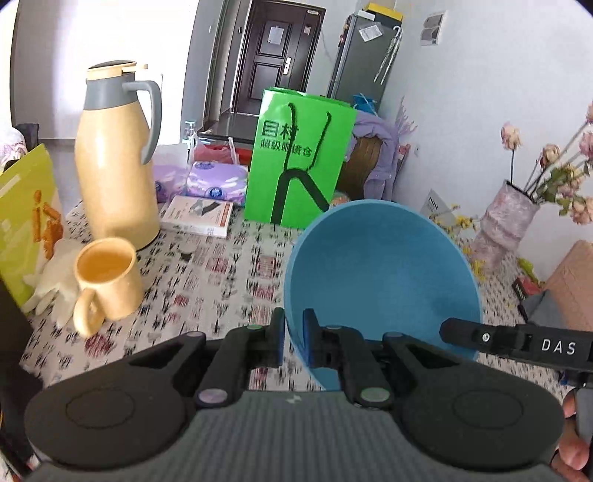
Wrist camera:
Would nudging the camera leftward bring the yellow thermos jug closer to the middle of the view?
yes
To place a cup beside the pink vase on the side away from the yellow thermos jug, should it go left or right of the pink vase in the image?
right
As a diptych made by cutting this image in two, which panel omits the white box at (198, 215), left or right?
right
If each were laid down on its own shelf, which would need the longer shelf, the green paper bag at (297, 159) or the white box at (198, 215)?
the green paper bag
